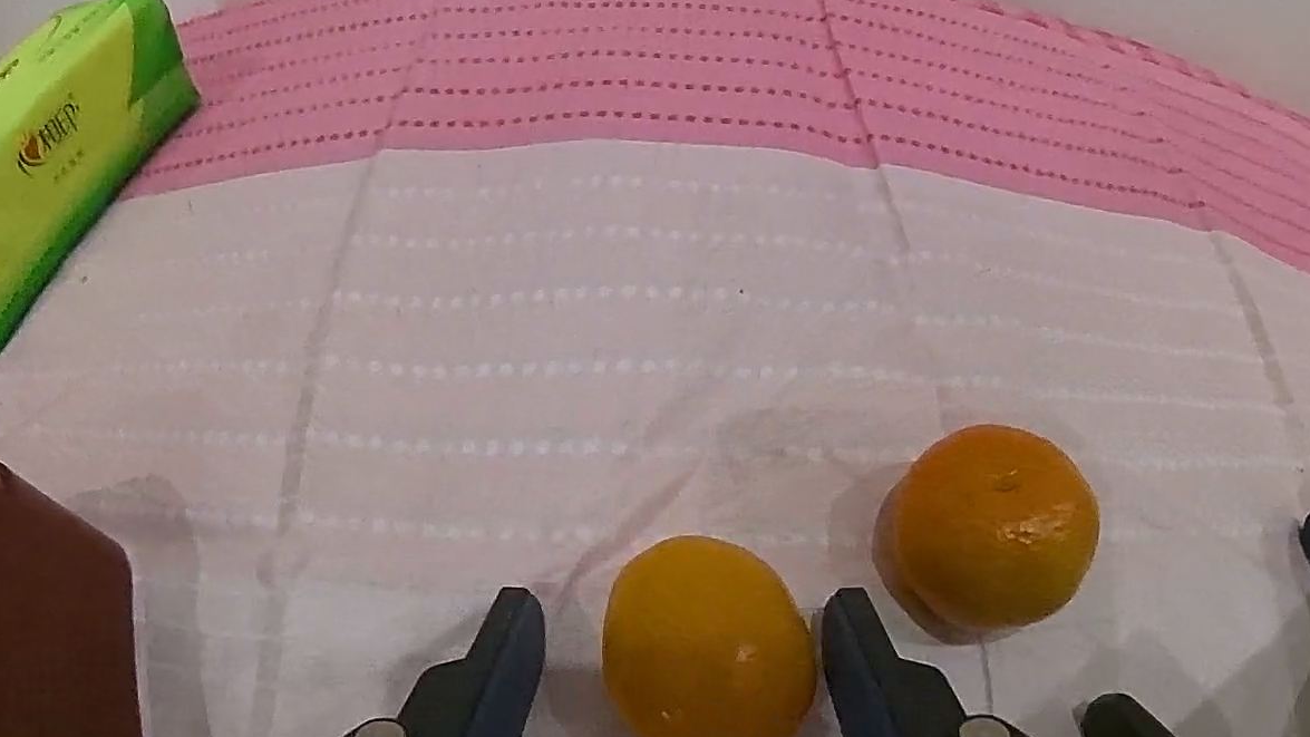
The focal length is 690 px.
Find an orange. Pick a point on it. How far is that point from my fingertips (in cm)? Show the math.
Where the fingertips would meet: at (685, 607), depth ≈ 13.1 cm
Orange: at (705, 638), depth ≈ 9.6 cm
Ahead = object depth - fingertip depth = 9.6 - 13.1 = -3.5 cm
Right of the fingertips ≈ 0.3 cm
Down from the fingertips ≈ -0.4 cm
Distance = sqrt(ahead^2 + right^2 + down^2) = sqrt((-3.5)^2 + 0.3^2 + (-0.4)^2) = 3.5 cm
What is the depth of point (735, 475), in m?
0.142
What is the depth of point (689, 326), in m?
0.160
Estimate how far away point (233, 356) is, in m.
0.149
